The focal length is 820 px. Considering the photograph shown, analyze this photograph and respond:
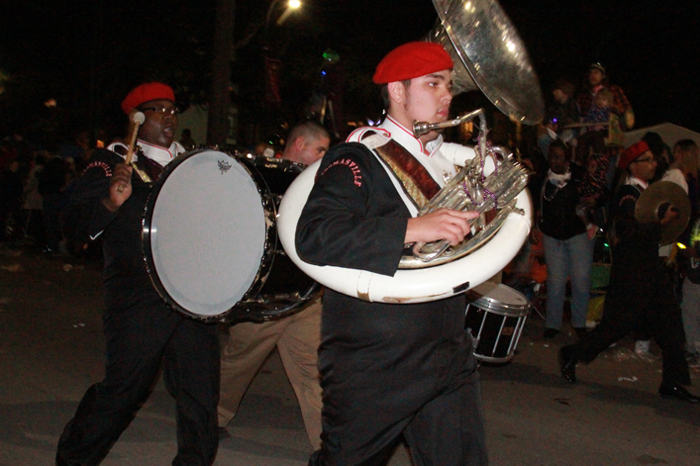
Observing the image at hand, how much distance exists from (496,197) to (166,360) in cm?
191

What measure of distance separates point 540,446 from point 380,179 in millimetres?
2983

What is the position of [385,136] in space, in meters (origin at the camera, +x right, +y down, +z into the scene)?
(0.13, -0.35, 2.95)

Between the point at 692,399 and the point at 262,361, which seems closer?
the point at 262,361

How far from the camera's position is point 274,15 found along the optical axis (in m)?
17.2

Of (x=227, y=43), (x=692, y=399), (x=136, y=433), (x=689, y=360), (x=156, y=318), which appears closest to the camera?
(x=156, y=318)

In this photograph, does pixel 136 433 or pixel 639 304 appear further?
pixel 639 304

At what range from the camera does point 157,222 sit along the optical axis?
3586 mm

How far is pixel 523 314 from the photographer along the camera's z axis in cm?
602

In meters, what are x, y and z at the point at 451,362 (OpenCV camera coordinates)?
(0.35, 0.45, 2.84)

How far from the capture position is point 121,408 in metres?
3.82

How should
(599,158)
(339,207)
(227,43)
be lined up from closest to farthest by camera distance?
(339,207) → (599,158) → (227,43)

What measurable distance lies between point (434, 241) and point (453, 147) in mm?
636

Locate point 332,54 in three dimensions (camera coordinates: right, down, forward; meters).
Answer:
(-0.19, -1.94, 8.95)

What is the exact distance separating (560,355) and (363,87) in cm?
1447

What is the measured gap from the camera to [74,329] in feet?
26.0

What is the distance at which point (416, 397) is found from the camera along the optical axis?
108 inches

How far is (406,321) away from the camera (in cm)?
274

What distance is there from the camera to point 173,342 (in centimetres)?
382

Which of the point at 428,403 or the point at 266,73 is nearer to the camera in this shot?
the point at 428,403

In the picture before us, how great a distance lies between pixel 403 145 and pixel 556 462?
2.73m

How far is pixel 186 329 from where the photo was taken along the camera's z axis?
382 centimetres

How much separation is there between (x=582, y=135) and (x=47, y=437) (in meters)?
6.88
